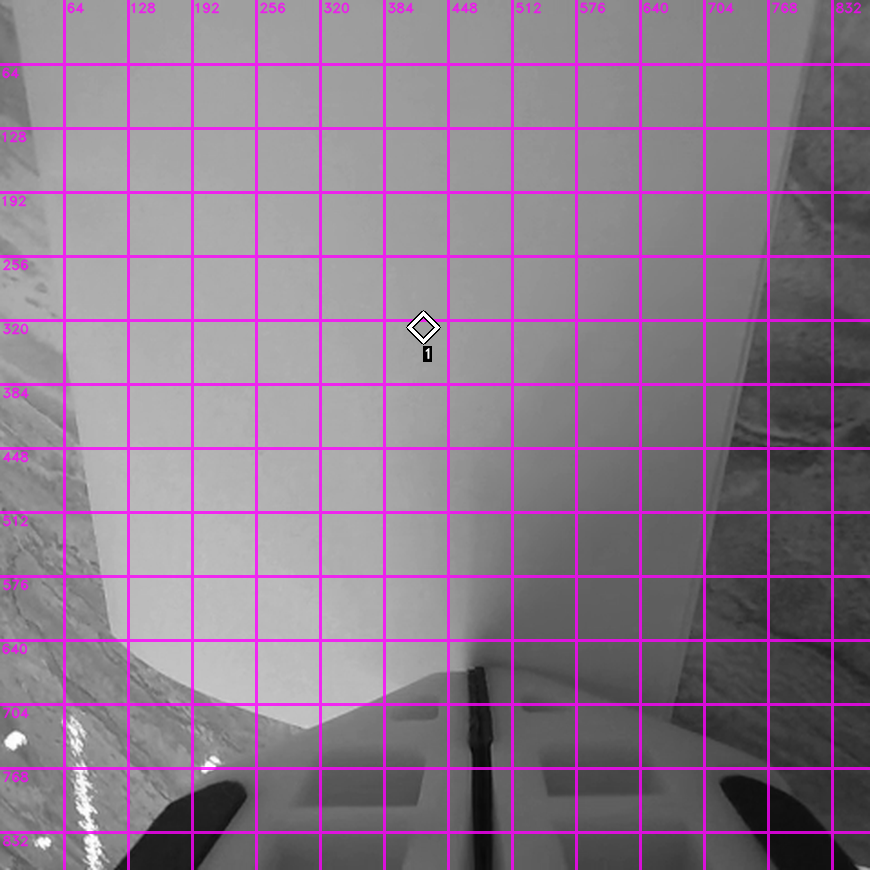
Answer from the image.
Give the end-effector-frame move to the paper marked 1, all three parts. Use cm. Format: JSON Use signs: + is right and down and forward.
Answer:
{"right_cm": -1, "down_cm": -5, "forward_cm": 1}
